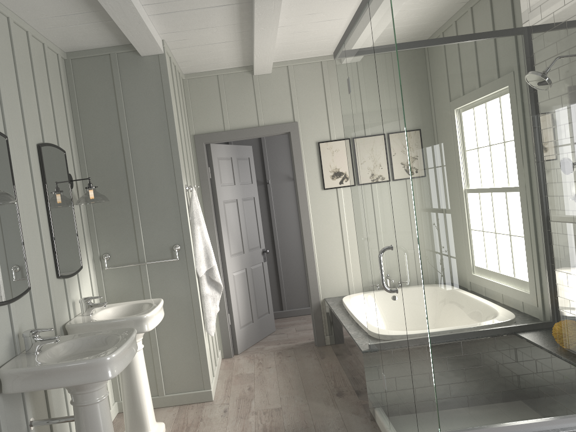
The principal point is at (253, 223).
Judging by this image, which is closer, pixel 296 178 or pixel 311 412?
pixel 311 412

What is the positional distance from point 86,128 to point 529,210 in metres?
3.04

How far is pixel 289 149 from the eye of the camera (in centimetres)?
610

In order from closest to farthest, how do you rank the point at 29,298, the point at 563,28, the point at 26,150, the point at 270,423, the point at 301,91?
the point at 563,28 → the point at 29,298 → the point at 26,150 → the point at 270,423 → the point at 301,91

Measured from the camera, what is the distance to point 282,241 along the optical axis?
6154 millimetres

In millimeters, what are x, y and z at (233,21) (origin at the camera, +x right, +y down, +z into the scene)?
(-140, -1435, 3519)

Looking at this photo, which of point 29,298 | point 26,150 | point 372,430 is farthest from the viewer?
point 372,430

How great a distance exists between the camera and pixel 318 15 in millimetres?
3634

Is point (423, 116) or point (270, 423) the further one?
point (270, 423)

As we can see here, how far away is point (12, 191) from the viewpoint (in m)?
2.62

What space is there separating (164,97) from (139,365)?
76.6 inches

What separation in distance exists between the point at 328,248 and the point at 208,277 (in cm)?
139

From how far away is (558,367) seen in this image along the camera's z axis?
1.98 metres

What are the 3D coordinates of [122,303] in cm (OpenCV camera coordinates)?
(-94, 57, 356)

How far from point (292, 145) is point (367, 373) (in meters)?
2.36

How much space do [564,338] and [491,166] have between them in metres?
0.74

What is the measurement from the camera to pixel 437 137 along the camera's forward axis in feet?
6.33

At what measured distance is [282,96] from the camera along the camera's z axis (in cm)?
477

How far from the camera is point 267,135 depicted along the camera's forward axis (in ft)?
15.8

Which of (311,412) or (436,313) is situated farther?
(311,412)

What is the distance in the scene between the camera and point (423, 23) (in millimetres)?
1908

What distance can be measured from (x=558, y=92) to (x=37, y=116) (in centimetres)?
280

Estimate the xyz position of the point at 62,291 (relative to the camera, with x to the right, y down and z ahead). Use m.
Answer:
(-1.21, 0.43, 3.14)
